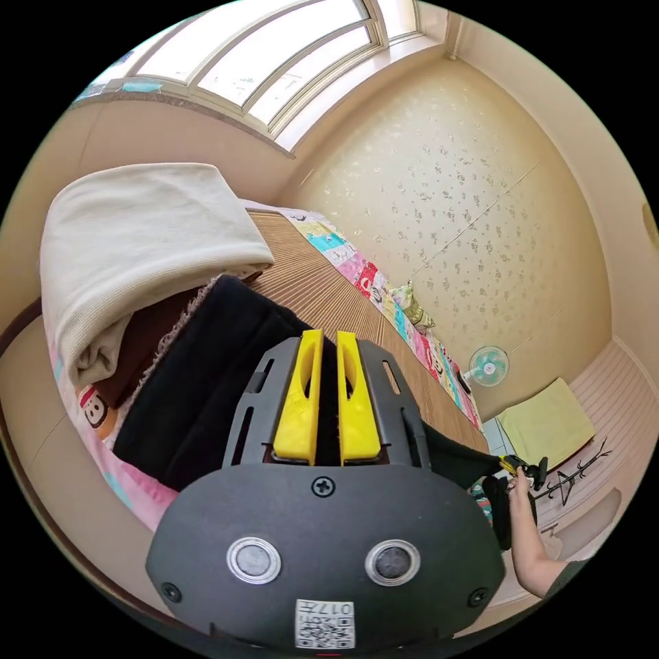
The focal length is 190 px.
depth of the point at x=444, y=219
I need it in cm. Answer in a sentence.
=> In this image, the depth of the point at x=444, y=219 is roughly 140.7cm.
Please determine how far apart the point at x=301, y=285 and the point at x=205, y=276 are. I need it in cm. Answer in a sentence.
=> The vector from the point at x=301, y=285 to the point at x=205, y=276 has a length of 42.6cm.
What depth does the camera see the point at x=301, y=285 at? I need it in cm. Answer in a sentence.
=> The distance from the camera to the point at x=301, y=285 is 65.2cm.
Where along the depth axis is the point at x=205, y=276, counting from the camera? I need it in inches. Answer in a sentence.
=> The distance between the lens and the point at x=205, y=276 is 9.5in.
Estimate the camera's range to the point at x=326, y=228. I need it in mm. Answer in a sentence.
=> Along the camera's viewing axis, the point at x=326, y=228 is 1406mm out.
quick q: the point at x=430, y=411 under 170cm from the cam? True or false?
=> true
